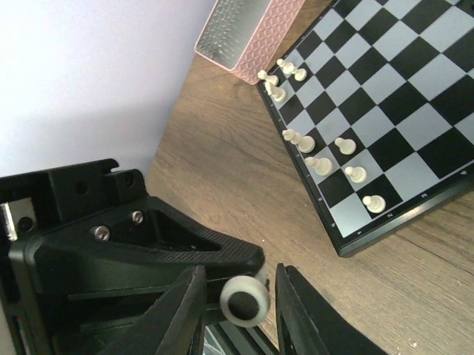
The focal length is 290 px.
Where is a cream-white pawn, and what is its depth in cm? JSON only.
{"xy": [374, 203], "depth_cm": 25.8}
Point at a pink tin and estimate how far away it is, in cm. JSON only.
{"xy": [244, 31], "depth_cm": 53.2}
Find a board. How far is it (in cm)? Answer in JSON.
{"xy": [387, 85], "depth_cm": 28.1}
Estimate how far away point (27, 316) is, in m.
0.107
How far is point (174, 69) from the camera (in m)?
0.714
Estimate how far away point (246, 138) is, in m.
0.450
